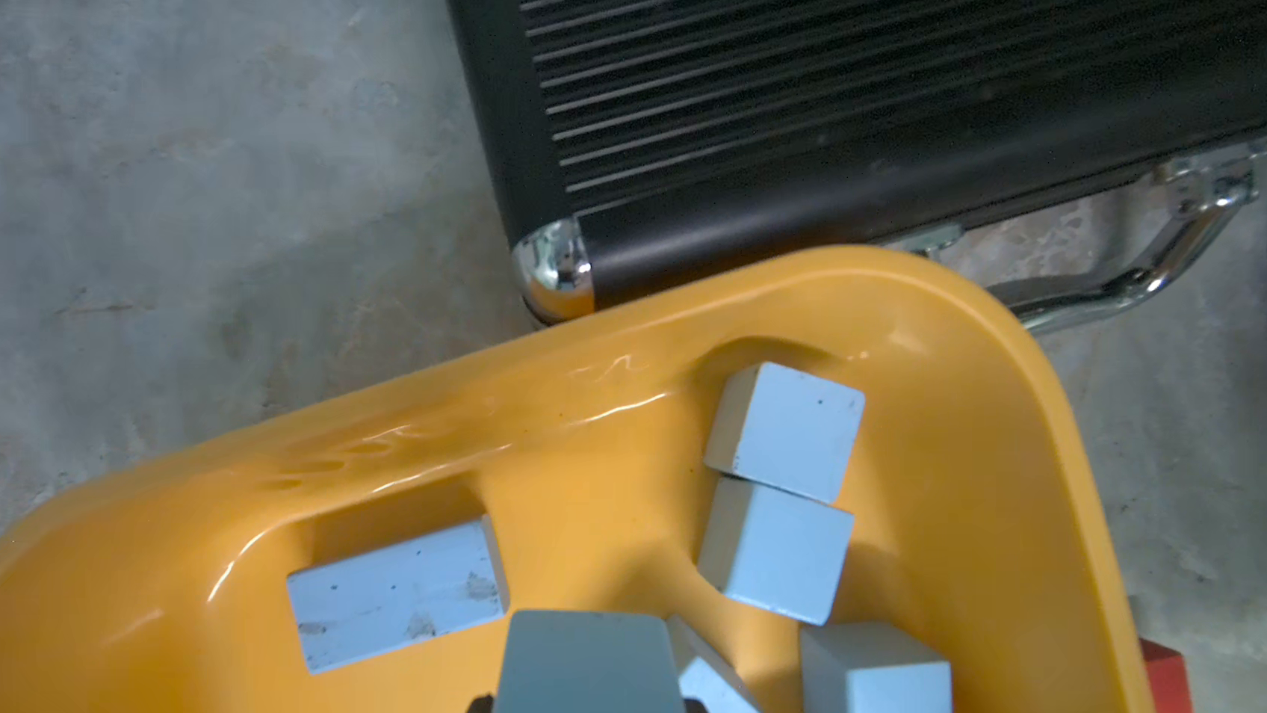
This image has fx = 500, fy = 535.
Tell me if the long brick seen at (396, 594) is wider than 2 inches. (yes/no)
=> No.
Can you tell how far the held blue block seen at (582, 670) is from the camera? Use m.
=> 0.082 metres.
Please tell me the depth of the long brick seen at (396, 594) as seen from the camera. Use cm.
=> 15.0 centimetres.
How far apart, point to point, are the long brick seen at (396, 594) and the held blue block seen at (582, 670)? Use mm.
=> 88 millimetres.
